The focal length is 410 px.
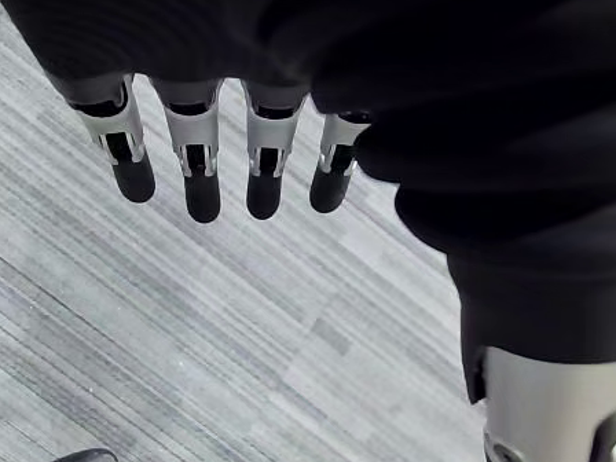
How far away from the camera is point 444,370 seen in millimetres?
682

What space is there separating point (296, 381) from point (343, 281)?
18.0 centimetres

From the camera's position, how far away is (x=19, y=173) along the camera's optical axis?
0.586 m

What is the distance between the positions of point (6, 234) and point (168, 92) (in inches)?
22.75

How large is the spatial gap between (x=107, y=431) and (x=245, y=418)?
0.589 feet

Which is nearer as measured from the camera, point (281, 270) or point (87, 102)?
point (87, 102)

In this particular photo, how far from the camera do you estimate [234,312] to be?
0.609 meters

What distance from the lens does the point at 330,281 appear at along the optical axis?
67.8cm

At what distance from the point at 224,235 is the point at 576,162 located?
0.623 m

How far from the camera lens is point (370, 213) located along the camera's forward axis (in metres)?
0.752

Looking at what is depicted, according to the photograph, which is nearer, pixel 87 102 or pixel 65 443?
pixel 87 102

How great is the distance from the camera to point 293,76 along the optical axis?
7.2cm

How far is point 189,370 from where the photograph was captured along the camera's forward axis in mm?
559

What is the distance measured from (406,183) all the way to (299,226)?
63.5cm

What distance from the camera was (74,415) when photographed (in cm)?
49.9

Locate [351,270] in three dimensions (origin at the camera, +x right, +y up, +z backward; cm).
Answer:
(7.2, -6.7, -69.8)

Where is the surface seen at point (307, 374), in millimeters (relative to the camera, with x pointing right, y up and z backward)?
(-1, -217, -610)

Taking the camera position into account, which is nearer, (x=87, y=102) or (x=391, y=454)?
(x=87, y=102)

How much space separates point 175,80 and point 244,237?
0.574 meters

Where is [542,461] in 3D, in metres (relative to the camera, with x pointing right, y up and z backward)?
(0.039, -0.038, -0.068)

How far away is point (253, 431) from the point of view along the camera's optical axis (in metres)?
0.557

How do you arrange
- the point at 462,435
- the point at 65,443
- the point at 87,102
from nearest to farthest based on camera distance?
the point at 87,102
the point at 65,443
the point at 462,435

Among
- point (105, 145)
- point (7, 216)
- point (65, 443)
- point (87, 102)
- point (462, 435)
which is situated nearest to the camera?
point (87, 102)
